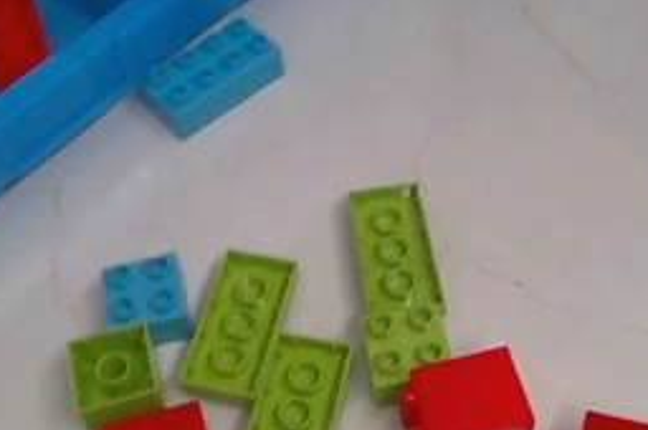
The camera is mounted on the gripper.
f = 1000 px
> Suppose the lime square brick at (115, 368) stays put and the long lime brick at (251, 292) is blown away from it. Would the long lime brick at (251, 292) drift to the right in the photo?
yes
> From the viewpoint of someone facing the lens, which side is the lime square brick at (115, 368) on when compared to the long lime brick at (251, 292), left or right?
right
